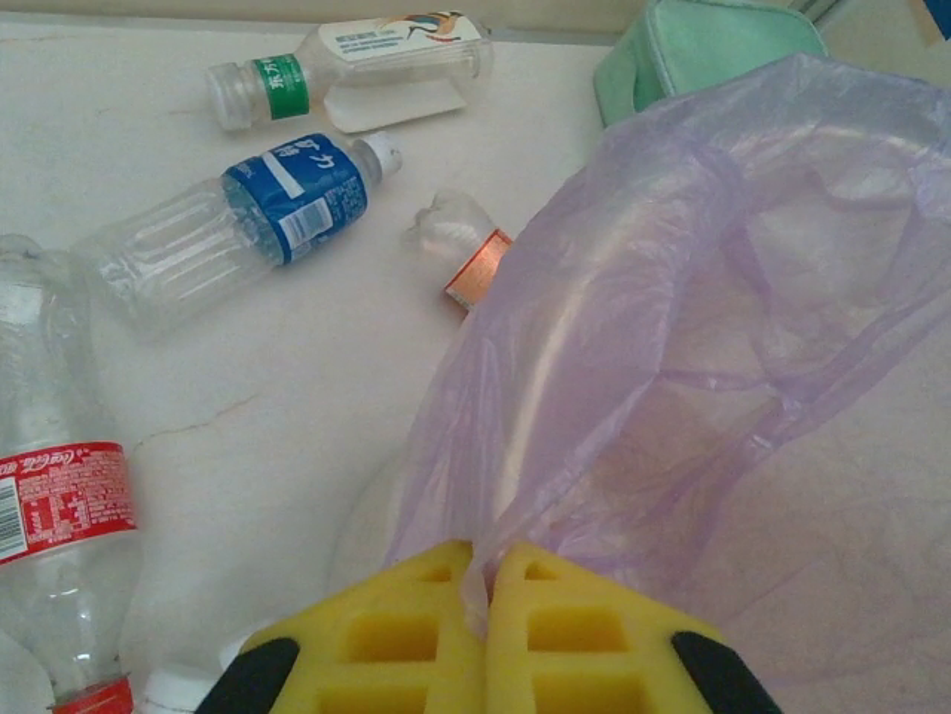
Query: If you stood beside the camera facing the same way as the lens, which side is the lilac bag at (629, 298) on, right or left?
(A) right
(B) left
Result: (A) right
Query: In photo terms, if a rope tied to the blue-labelled bottle at (164, 264) is pulled rightwards, does the blue-labelled bottle at (164, 264) move toward the centre or away from the centre?
(A) toward the centre
(B) away from the centre
Result: (A) toward the centre
Query: Turning the picture 90 degrees anticlockwise into portrait, which half would hold the blue-labelled bottle at (164, 264), the top or bottom?
(A) top
(B) bottom
Result: (B) bottom
